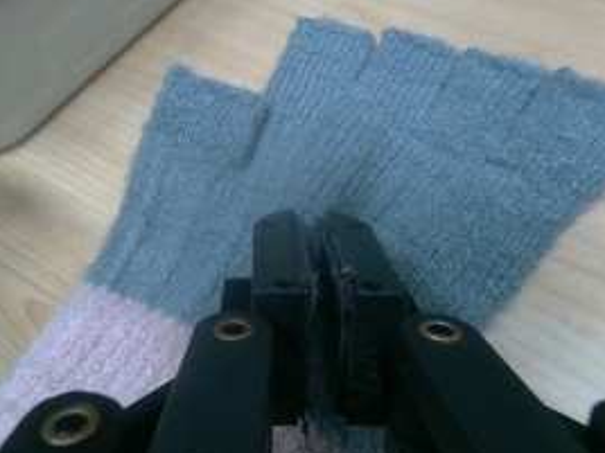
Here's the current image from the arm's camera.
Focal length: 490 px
1. Tell me how far into the scene the surface at column 104, row 102 sits, measured from the camera.
Looks like 24.9 centimeters.
2. Tell me how far into the scene the surface at column 127, row 125 sits, measured from the camera.
Looks like 24.0 centimeters.
3. Tell me how far into the scene the grey-and-pink fingerless glove seen at column 411, row 140 sits, measured from the camera.
Looks like 12.1 centimeters.
4. Tell me how far into the scene the surface at column 107, row 201 sits, measured from the camera.
Looks like 21.7 centimeters.
5. Tell me how far into the scene the surface at column 468, row 228 sits, measured from the camera.
Looks like 11.4 centimeters.
